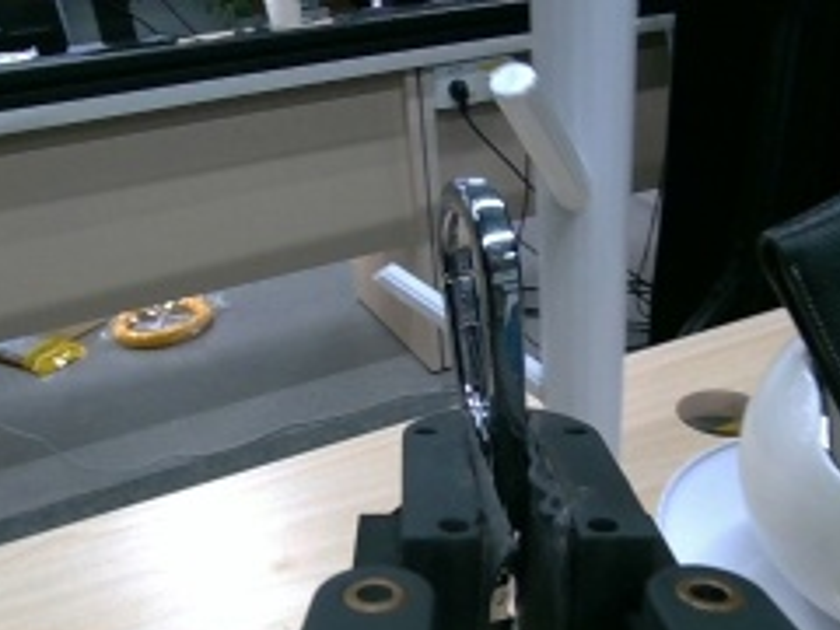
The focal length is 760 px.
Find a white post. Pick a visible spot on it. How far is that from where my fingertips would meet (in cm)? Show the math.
Where the fingertips would meet: at (498, 470), depth ≈ 11.4 cm
White post: at (586, 337), depth ≈ 17.4 cm
Forward = object depth - fingertip depth = 17.4 - 11.4 = 6.0 cm
Right of the fingertips ≈ 2.5 cm
Down from the fingertips ≈ -2.6 cm
Total distance = √(forward² + right² + down²) = √(6.0² + 2.5² + (-2.6)²) = 7.0 cm
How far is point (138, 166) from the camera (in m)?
1.407
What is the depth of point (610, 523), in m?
0.081
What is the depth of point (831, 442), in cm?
23.4
